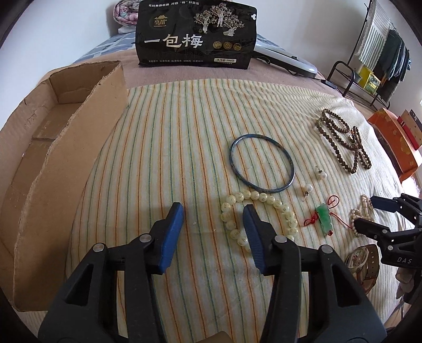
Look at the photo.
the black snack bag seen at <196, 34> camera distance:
9.1 inches
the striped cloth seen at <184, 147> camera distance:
6.0 inches
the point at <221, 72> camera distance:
10.6 inches
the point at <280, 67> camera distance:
13.8 inches
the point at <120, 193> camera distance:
4.7 inches
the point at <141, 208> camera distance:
4.5 inches
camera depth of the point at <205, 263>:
3.9 inches
